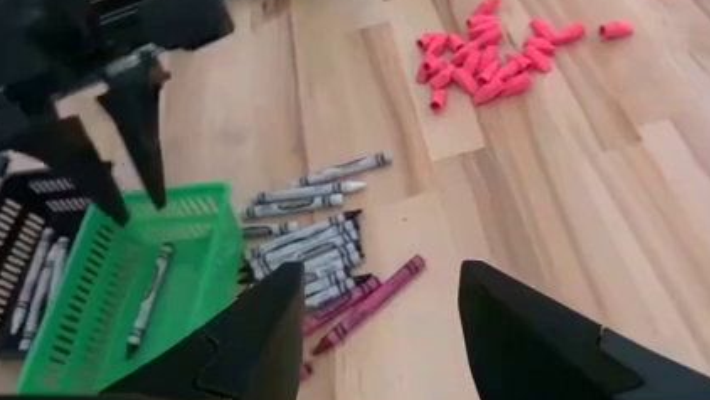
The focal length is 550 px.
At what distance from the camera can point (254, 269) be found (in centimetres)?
38.6

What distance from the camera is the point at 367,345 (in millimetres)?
339

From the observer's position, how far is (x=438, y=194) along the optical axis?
1.271 feet

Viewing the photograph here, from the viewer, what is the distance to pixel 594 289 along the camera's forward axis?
0.323 meters

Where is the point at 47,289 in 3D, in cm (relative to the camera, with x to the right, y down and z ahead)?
(-24.3, 7.1, 42.3)

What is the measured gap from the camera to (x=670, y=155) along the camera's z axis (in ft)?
1.177

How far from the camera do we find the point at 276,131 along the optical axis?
465mm

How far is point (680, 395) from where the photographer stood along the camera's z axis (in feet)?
0.195

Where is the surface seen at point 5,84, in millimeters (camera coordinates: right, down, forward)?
(-150, -49, 227)

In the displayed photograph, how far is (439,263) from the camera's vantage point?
1.173 ft

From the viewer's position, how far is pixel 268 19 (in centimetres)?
56.2

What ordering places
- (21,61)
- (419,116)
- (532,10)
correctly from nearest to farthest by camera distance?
(21,61) → (419,116) → (532,10)

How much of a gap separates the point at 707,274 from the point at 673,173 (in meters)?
0.070

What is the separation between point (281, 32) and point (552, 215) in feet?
1.071

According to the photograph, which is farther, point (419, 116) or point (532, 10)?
point (532, 10)

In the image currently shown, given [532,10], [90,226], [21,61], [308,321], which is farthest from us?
[532,10]

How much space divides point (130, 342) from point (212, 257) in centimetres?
9.7

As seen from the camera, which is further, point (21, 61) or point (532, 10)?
point (532, 10)

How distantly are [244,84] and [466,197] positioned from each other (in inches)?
9.77

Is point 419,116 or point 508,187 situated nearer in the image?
point 508,187

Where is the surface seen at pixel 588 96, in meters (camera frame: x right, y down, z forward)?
(0.169, -0.075, 0.401)

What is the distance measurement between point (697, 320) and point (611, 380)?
0.939 feet
